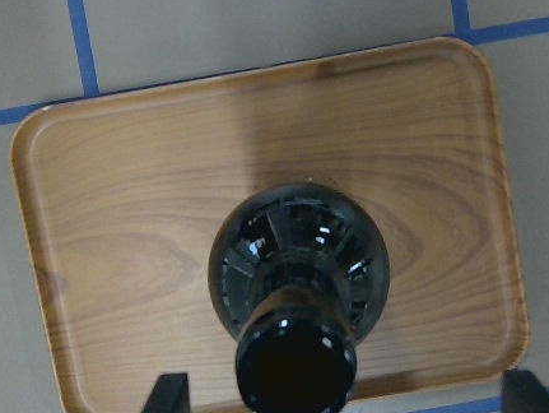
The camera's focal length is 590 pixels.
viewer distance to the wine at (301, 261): 0.193 m
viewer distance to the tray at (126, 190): 0.389 m
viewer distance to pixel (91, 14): 0.379 m
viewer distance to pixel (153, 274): 0.395 m
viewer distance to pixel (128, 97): 0.380 m
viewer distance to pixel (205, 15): 0.375 m
